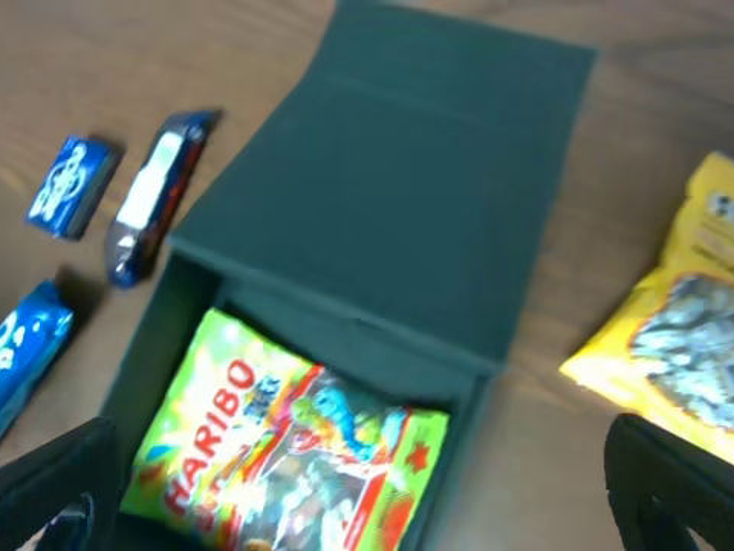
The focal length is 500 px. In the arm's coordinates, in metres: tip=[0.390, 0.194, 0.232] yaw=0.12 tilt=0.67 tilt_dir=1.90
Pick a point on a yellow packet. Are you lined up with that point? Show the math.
Yellow packet: pixel (699, 357)
Going straight down, the gripper lands at: (417, 409)
Offset right in the picture ~ 0.161 m
Offset up in the picture ~ 0.030 m
Picture right, in the arm's axes = (cos(yaw), sin(yaw)) = (cos(0.12), sin(0.12)) = (0.993, 0.120)
Picture up, in the arm's axes = (-sin(yaw), cos(yaw)) = (-0.120, 0.993)
Move = offset right * picture right + offset up * picture up = 0.161 * (0.993, 0.120) + 0.030 * (-0.120, 0.993) = (0.156, 0.049) m
Target = tip + move = (0.390, 0.194) + (0.156, 0.049) = (0.546, 0.243) m
Length of the move = sqrt(0.156**2 + 0.049**2) = 0.164 m
Lined up (within 0.02 m)? 0.164 >= 0.02, so no
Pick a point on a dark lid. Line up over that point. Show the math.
Dark lid: pixel (372, 208)
Going straight down, the gripper lands at: (417, 409)
Offset right in the picture ~ -0.024 m
Offset up in the picture ~ 0.120 m
Picture right, in the arm's axes = (cos(yaw), sin(yaw)) = (cos(0.12), sin(0.12)) = (0.993, 0.120)
Picture up, in the arm's axes = (-sin(yaw), cos(yaw)) = (-0.120, 0.993)
Move = offset right * picture right + offset up * picture up = -0.024 * (0.993, 0.120) + 0.120 * (-0.120, 0.993) = (-0.038, 0.116) m
Target = tip + move = (0.390, 0.194) + (-0.038, 0.116) = (0.352, 0.310) m
Length of the move = sqrt((-0.038)**2 + 0.116**2) = 0.122 m
Lined up before the move (within 0.02 m)? 0.122 >= 0.02, so no
